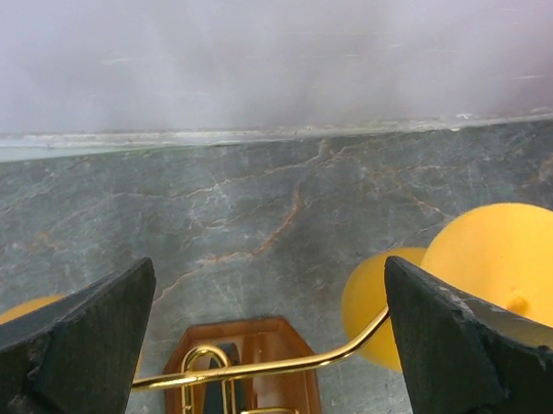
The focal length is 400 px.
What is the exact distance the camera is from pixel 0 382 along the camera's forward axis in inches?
2.51

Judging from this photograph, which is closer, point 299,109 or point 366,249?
point 299,109

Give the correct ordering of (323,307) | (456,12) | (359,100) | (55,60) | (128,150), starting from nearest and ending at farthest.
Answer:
(456,12)
(55,60)
(359,100)
(323,307)
(128,150)

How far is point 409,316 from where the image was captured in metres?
0.12

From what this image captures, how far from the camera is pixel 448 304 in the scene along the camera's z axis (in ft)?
0.31

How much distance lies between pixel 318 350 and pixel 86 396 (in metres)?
0.31

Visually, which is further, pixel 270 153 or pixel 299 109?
pixel 270 153

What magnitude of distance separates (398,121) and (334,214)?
114 mm

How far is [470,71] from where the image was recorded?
32.0 cm

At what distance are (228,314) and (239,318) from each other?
11 mm

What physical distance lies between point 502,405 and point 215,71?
0.927ft

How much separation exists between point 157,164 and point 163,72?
0.13m

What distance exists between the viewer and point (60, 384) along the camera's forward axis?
0.08 metres

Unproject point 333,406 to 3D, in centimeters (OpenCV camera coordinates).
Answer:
(5.2, 18.3, 36.3)

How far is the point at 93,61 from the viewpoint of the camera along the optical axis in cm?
28.6

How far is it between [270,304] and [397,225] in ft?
0.49

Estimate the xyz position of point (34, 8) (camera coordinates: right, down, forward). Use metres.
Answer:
(-0.143, -0.117, 0.233)

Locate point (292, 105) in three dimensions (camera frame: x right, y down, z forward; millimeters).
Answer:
(14, -91, 359)

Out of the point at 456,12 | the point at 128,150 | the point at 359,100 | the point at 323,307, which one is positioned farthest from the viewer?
the point at 128,150

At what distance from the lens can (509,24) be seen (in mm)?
267

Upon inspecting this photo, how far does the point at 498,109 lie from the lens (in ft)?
1.29

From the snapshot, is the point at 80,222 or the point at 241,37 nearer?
the point at 241,37

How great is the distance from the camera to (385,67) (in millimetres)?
308
